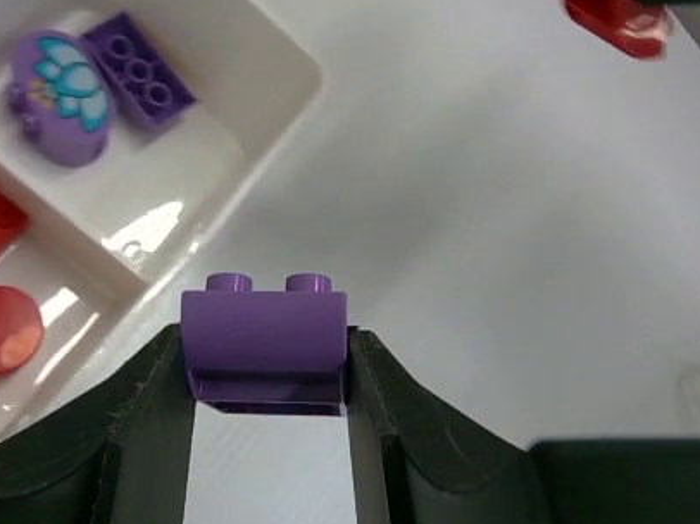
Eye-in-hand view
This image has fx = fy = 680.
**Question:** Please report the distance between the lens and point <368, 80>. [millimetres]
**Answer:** Approximately 449 mm.

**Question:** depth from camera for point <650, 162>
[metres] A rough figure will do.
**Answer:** Approximately 0.56 m.

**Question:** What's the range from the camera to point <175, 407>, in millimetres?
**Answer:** Approximately 119 mm.

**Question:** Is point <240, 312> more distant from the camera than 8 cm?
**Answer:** Yes.

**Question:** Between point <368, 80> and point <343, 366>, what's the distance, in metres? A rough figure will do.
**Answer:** Approximately 0.35 m.

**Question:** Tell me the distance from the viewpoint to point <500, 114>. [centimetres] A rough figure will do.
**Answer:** Approximately 50 cm.

